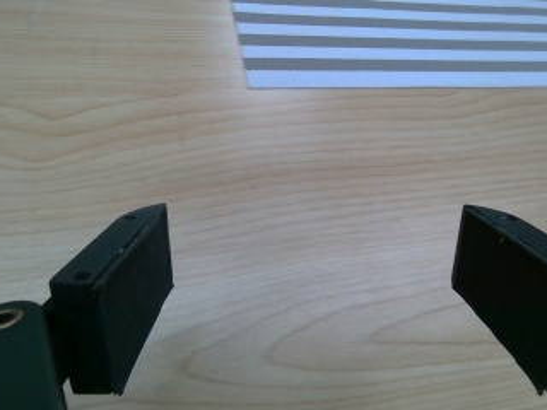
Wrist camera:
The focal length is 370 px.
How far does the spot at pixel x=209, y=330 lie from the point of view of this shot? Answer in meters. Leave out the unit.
0.132

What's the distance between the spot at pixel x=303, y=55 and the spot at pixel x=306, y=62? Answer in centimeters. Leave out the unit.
0.6

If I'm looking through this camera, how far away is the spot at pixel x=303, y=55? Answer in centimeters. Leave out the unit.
22.1

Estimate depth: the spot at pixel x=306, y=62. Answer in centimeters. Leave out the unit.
21.9

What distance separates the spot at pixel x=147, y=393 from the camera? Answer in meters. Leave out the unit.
0.119

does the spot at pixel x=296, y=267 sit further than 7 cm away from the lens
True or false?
true

